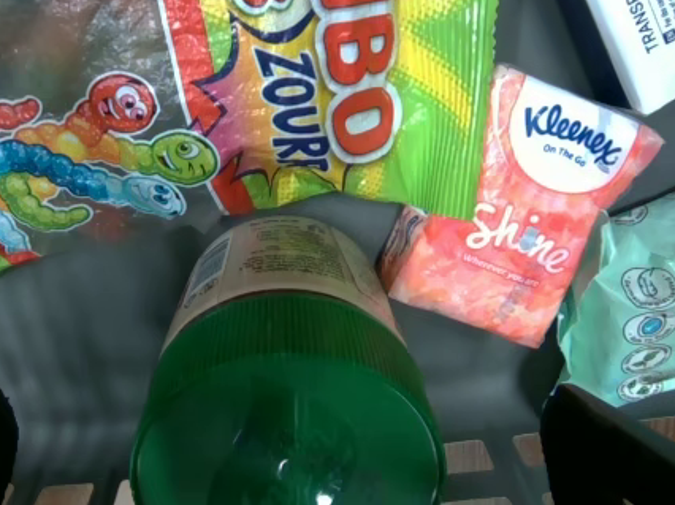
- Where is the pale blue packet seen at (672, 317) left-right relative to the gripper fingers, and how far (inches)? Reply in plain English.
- Relative to the jaws, the side-to-side position of the pale blue packet seen at (672, 317) is 4.5 inches right.
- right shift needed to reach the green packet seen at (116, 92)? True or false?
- false
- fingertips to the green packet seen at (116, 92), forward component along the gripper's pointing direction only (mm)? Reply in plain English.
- The remaining forward travel before the fingers are even with the green packet seen at (116, 92) is 61 millimetres.
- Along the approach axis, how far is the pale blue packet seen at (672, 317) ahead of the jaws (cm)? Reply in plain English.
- The gripper's remaining advance to be level with the pale blue packet seen at (672, 317) is 5.2 centimetres.
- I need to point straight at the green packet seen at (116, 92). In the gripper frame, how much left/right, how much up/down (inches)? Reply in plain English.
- The alignment correction needed for the green packet seen at (116, 92) in the gripper's frame is 1.6 inches left and 1.9 inches up.
